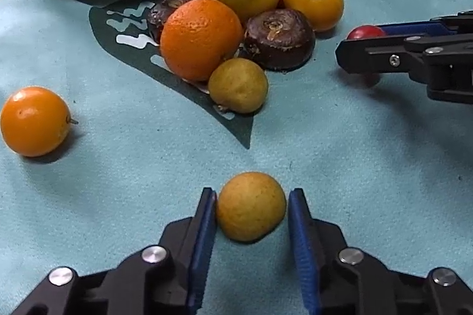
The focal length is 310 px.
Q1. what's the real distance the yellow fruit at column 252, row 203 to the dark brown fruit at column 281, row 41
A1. 9.6 cm

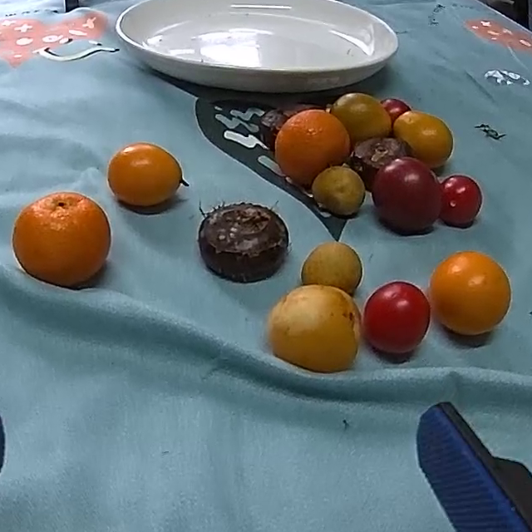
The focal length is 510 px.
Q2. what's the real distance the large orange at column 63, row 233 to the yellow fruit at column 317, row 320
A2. 11.3 cm

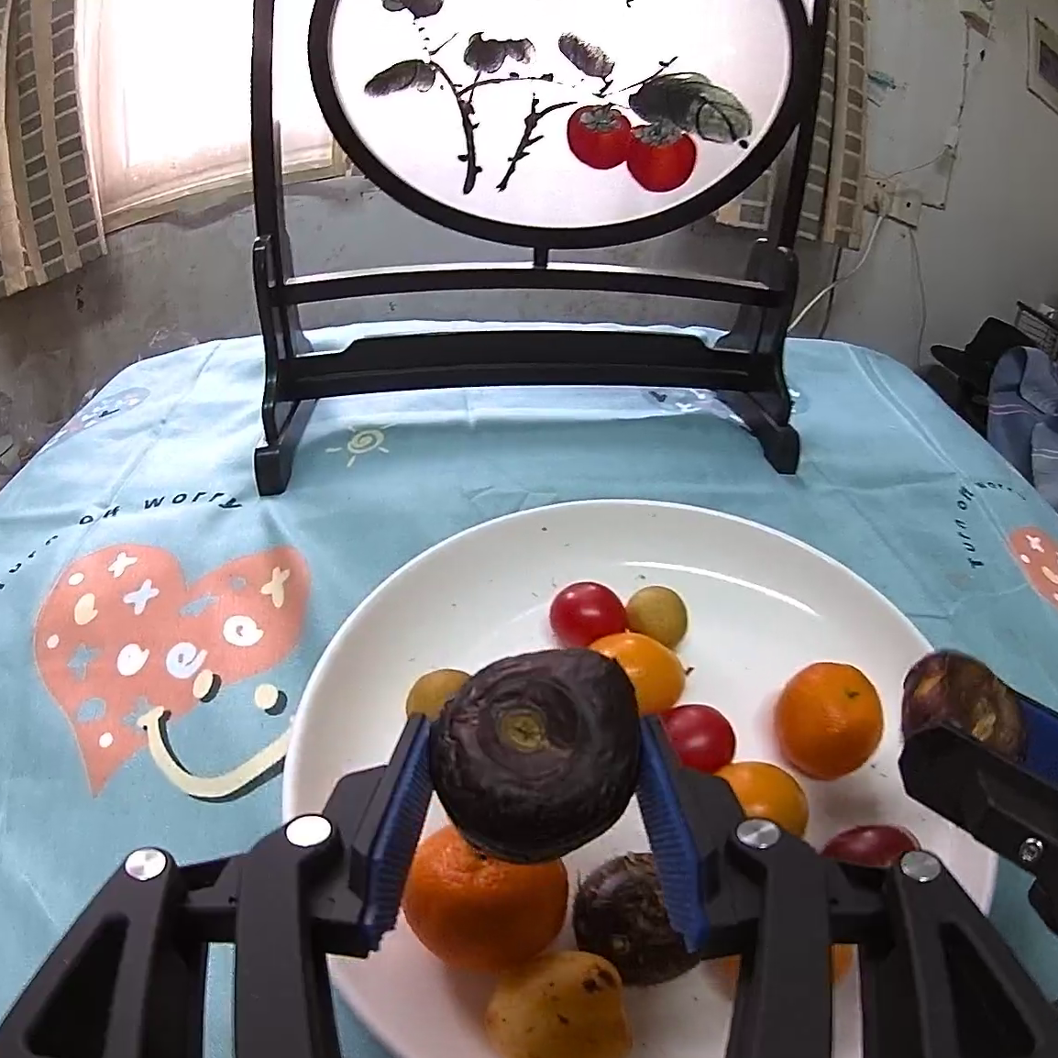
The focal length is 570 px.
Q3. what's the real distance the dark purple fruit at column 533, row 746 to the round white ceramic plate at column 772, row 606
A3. 17.8 cm

